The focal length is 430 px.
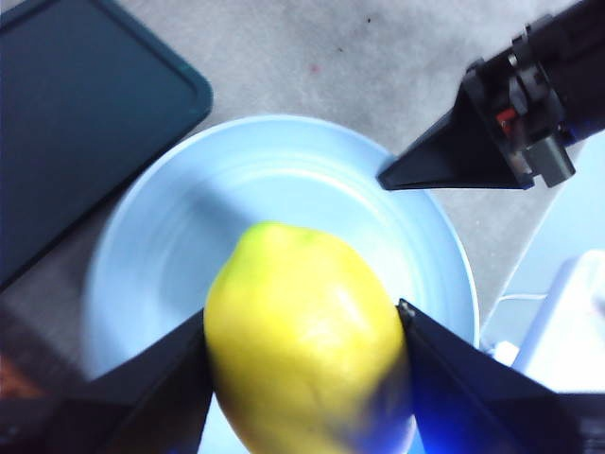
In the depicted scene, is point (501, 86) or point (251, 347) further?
point (501, 86)

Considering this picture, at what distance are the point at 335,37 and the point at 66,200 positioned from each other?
0.936 feet

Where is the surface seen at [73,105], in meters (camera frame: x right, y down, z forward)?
(-0.182, -0.094, 0.332)

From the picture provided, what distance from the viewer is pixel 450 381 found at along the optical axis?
9.4 centimetres

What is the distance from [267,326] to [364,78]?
36.5 cm

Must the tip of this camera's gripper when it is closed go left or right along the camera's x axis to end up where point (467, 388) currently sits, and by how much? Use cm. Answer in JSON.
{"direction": "right", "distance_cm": 3.2}

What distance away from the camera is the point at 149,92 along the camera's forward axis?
1.147 ft

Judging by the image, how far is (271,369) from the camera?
97 mm

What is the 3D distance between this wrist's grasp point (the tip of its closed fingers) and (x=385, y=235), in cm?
21.6

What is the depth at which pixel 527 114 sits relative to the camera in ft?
0.67

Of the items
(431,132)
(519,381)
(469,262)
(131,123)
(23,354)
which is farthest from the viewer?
(469,262)

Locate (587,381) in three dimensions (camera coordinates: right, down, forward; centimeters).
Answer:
(23.2, 12.9, 35.9)

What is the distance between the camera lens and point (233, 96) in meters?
0.37

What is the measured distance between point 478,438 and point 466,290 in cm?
23.9

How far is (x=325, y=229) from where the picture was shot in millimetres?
322

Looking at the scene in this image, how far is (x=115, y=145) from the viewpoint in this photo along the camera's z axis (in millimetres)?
327

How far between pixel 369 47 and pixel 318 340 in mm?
396

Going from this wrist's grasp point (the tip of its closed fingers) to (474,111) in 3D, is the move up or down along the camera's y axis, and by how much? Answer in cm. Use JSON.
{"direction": "up", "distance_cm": 8.6}

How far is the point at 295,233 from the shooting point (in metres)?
0.12

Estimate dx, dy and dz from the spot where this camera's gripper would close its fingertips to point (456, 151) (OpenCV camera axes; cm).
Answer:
(8.1, -6.9, 10.5)

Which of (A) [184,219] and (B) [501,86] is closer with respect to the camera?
(B) [501,86]

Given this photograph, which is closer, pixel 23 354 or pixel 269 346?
pixel 269 346

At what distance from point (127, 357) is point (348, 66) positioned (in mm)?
317

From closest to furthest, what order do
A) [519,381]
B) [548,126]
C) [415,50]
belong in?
[519,381], [548,126], [415,50]

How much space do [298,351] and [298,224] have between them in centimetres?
22.3

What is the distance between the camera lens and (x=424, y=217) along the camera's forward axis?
33.1 centimetres

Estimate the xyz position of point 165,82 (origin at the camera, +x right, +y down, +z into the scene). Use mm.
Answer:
(-119, -120, 356)
